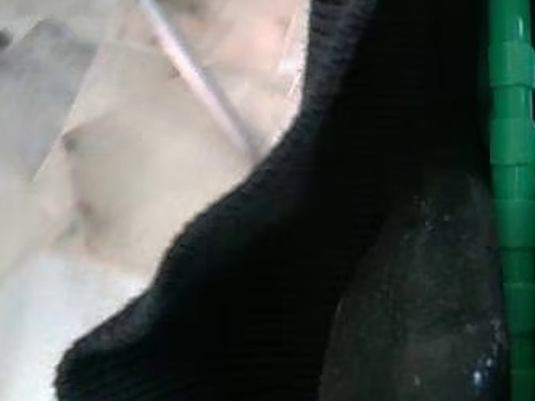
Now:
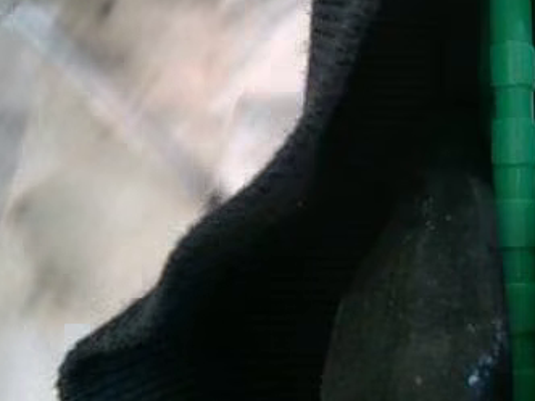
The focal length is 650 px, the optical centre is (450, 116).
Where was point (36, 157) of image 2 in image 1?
[96, 90]
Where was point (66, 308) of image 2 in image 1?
[97, 251]
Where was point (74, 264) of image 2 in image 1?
[112, 207]
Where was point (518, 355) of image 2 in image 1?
on the gripper
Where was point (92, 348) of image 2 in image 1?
on the gripper
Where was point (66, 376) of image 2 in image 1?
on the gripper
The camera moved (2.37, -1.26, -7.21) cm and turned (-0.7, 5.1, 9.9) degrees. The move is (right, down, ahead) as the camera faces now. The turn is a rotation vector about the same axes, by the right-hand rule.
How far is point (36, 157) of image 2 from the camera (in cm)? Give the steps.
Same point in image 1: (96, 90)
Lens distortion: too large to triangulate
Depth: about 91.6 cm
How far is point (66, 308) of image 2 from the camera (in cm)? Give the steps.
Same point in image 1: (97, 251)
Lens distortion: too large to triangulate
Depth: about 82.7 cm
